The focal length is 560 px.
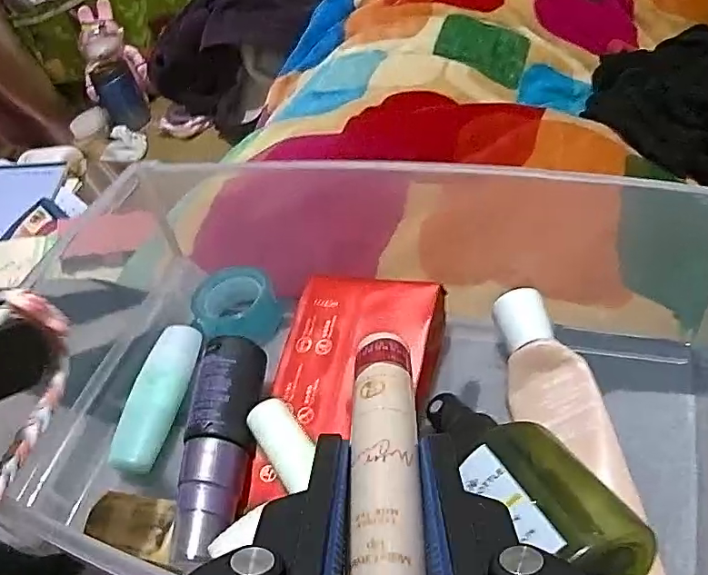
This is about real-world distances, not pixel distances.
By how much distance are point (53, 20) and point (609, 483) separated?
1875 mm

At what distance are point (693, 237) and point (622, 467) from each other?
0.084 meters

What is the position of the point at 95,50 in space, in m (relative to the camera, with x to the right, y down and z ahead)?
(-0.519, -0.480, 0.973)

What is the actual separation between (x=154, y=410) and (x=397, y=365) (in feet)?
0.404

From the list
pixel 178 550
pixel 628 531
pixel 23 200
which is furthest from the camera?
pixel 23 200

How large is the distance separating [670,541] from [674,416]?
1.98 inches

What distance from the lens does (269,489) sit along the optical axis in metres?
0.177

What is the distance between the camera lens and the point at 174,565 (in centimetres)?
16.3

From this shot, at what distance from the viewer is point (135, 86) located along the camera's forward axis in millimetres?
1004

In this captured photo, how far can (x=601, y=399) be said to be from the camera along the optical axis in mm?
176

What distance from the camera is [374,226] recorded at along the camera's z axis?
21.6 centimetres

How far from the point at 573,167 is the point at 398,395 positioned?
310mm

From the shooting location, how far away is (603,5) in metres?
0.579

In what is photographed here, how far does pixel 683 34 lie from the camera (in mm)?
531

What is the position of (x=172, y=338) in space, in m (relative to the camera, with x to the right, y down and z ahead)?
(-0.080, 0.022, 0.236)

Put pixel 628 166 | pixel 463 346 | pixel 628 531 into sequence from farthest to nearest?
pixel 628 166
pixel 463 346
pixel 628 531

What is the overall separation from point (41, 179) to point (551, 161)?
0.738 metres

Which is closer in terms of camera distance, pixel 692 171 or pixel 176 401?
pixel 176 401

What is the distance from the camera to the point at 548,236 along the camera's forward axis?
19.3 centimetres

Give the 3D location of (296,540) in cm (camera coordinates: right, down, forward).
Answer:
(-0.9, 4.0, 8.3)

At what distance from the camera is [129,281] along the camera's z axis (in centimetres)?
24.1

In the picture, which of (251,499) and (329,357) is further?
(329,357)
